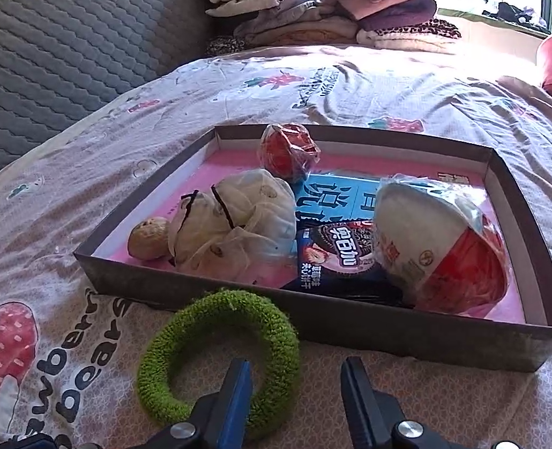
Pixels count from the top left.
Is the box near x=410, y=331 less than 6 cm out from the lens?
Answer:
nope
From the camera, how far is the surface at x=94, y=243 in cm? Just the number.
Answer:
22
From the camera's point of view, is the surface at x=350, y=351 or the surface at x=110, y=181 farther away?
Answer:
surface at x=110, y=181
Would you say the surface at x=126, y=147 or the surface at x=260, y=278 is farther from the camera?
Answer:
surface at x=126, y=147
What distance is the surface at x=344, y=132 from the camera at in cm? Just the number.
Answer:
33
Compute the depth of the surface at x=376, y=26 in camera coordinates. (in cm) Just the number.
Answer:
99
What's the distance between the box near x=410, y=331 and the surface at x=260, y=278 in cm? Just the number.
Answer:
9
